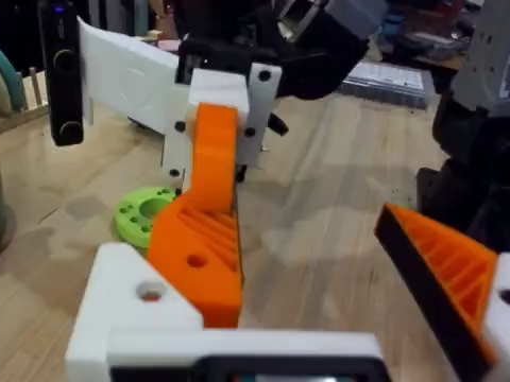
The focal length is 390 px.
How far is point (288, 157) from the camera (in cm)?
57.1
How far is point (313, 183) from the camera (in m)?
0.52
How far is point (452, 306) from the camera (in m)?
0.17
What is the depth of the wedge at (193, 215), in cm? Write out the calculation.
True size ≈ 3.8 cm
Edges: (155, 217), (236, 214)
Size in pixels = √((236 − 155)² + (217 − 214)²) = 81 px
Depth = focal length × true size ÷ size in pixels = 390 × 3.8 ÷ 81 = 18.3 cm
